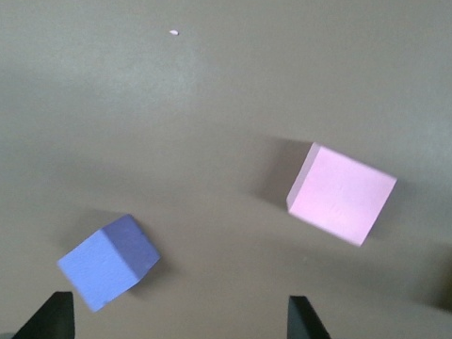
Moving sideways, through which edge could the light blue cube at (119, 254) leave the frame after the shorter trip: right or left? left
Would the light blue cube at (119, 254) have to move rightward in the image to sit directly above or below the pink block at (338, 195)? yes
